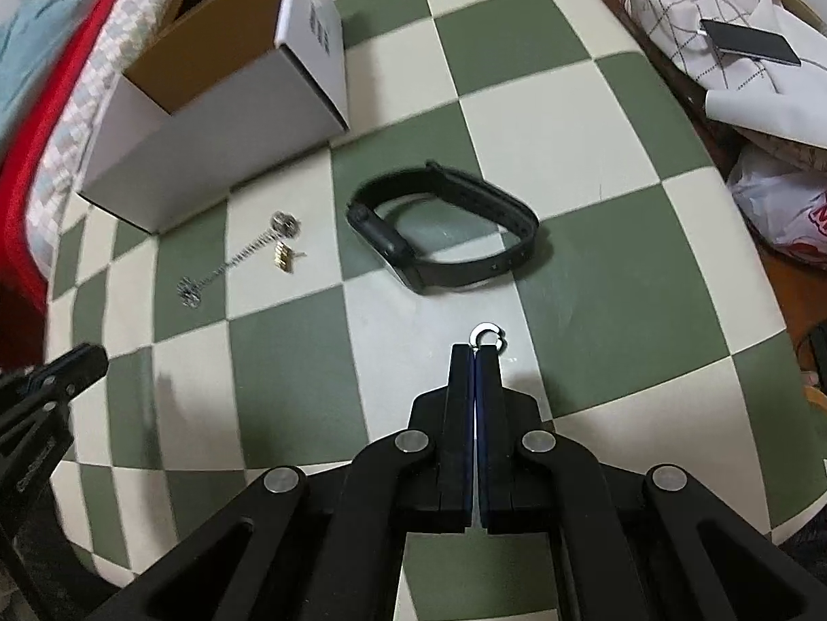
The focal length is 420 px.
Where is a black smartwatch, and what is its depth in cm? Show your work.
Location: (451, 185)
Opposite edges: (371, 246), (520, 202)
Apparent size = sqrt((520 - 371)^2 + (246 - 202)^2) = 155 px
True size ≈ 6.0 cm
Depth = focal length * true size / apparent size = 420 * 6.0 / 155 = 16.3 cm
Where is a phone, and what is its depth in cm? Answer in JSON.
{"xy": [727, 37], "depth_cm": 45.7}
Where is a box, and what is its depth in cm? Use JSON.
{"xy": [236, 90], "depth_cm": 16.8}
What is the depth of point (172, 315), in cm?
20.8
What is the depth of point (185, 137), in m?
0.179
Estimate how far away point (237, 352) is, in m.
0.189
